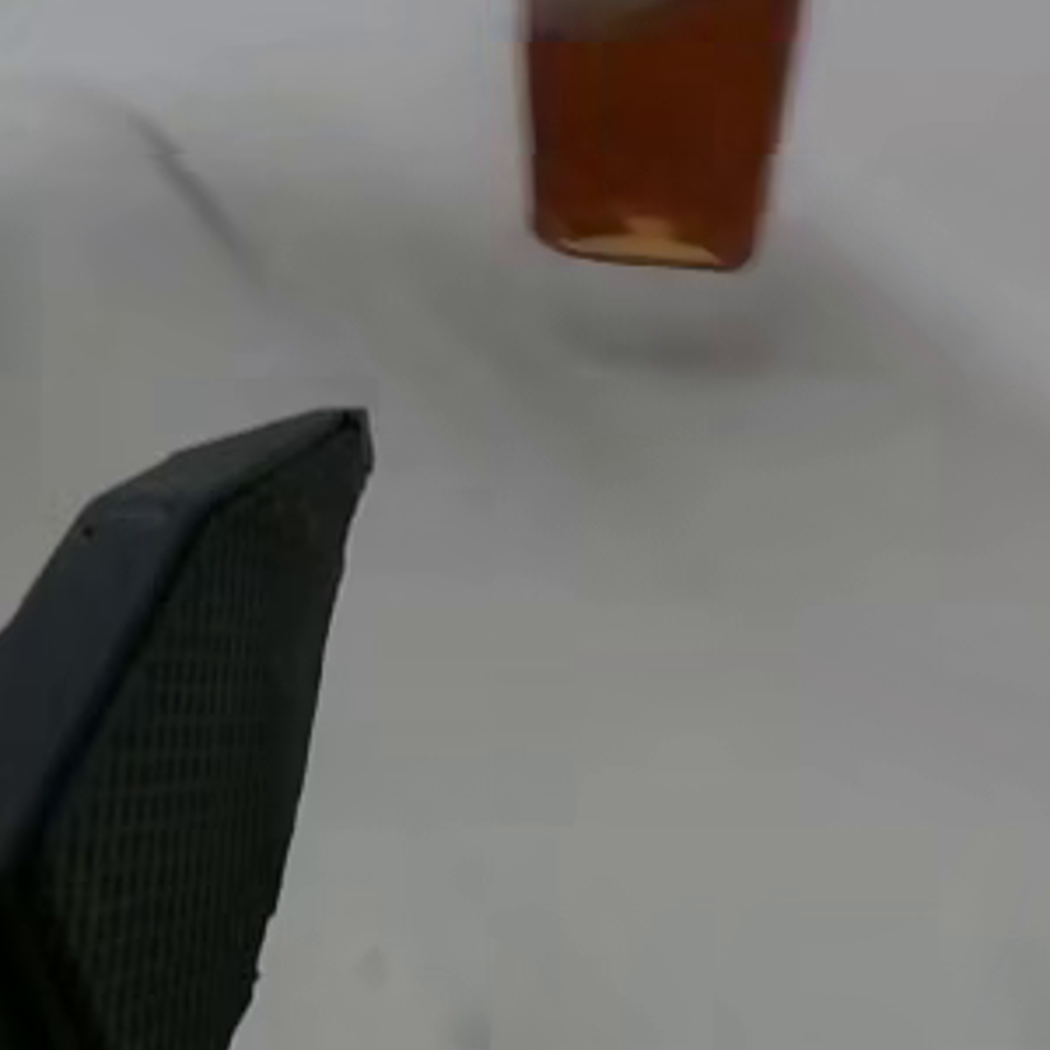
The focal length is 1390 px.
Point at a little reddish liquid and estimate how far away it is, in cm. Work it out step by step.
Pixel: (687, 61)
Edges: (530, 105), (785, 105)
Apparent size = 785 - 530 = 255 px
Physical size ~ 5.3 cm
Depth = focal length * physical size / apparent size = 1390 * 5.3 / 255 = 28.9 cm
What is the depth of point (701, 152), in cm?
29.1
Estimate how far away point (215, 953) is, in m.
0.07
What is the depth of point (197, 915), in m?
0.07
